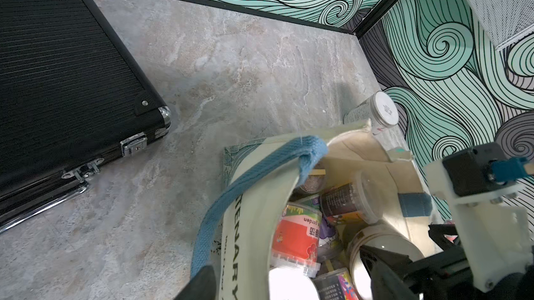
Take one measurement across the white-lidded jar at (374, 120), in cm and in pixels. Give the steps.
Physical size ≈ 8.0 cm
Opposite edges: (362, 103), (382, 131)
Size in the image = √((382 - 362)² + (131 - 103)²) = 34 px
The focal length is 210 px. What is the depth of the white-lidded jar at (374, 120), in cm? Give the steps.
Depth = focal length × physical size / size in the image = 210 × 8.0 / 34 = 49.4 cm
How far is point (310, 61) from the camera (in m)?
0.57
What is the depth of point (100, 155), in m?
0.23
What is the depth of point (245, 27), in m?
0.48
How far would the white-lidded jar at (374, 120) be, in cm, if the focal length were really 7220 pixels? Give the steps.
Depth = focal length × physical size / size in the image = 7220 × 8.0 / 34 = 1698.8 cm
